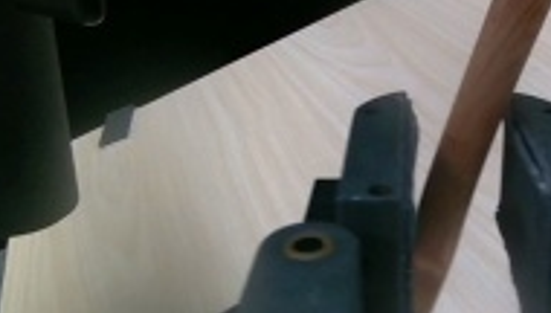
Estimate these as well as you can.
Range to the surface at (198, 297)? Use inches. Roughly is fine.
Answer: 12in
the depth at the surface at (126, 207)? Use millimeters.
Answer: 393mm
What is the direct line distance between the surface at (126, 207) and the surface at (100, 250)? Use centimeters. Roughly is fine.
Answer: 3cm
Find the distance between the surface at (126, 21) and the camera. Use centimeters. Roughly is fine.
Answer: 120cm
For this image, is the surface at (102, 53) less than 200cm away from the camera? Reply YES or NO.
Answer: YES
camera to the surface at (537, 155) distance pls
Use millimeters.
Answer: 82mm
